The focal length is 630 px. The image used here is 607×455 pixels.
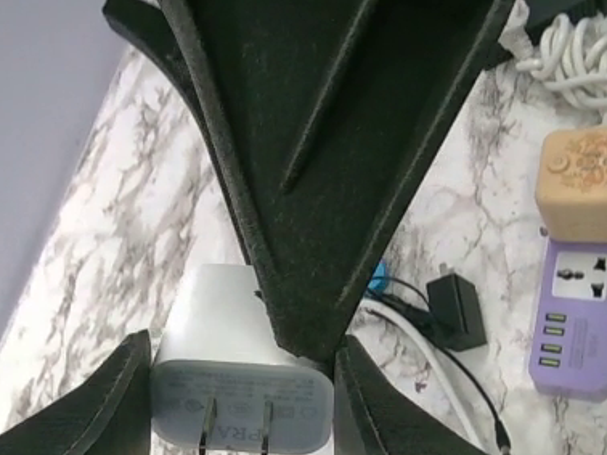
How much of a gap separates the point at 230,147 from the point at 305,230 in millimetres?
24

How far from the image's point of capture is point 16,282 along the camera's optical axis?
740 mm

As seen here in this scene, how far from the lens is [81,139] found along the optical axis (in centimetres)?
81.4

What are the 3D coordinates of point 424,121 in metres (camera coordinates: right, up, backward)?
(0.024, 0.021, -0.130)

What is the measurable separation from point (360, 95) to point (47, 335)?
0.644 m

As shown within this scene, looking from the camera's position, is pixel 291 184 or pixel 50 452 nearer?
pixel 50 452

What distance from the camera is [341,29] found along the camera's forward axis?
0.425ft

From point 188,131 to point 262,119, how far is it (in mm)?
614

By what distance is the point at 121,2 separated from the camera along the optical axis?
20.8cm

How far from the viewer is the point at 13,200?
2.403 feet

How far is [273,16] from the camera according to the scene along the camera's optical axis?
0.131 m

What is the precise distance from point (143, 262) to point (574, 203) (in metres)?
0.434

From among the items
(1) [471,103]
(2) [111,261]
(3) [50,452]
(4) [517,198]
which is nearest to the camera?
(3) [50,452]

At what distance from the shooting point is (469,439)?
0.436 meters

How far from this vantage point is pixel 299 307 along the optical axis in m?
0.136

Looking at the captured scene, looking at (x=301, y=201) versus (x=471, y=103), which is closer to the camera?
(x=301, y=201)

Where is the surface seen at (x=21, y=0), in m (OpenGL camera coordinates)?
(-0.326, 0.261, -0.727)

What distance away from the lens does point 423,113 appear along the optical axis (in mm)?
130

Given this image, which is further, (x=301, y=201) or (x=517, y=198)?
(x=517, y=198)

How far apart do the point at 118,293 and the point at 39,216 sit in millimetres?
182

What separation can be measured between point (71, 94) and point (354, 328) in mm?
501

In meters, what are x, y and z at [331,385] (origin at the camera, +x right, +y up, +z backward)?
(0.006, -0.035, -0.137)

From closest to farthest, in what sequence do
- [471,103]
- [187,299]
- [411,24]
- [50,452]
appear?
[50,452] < [411,24] < [187,299] < [471,103]
